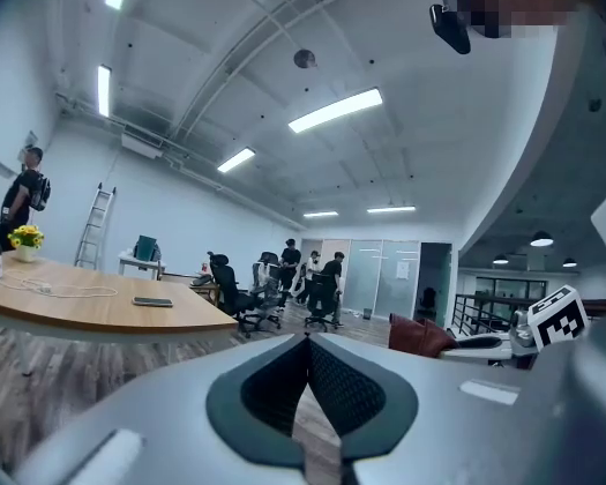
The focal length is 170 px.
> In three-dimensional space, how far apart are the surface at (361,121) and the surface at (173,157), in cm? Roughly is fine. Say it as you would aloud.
three hundred eighty-six centimetres
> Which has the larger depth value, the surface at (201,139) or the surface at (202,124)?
the surface at (201,139)
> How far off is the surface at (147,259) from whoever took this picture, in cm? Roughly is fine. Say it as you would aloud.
one hundred sixty-two centimetres
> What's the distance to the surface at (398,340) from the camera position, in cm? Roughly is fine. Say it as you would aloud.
nineteen centimetres
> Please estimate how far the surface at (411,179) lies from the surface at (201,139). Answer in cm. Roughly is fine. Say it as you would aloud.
five hundred fifteen centimetres
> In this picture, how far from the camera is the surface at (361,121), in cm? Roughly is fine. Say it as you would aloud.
two hundred sixty-seven centimetres
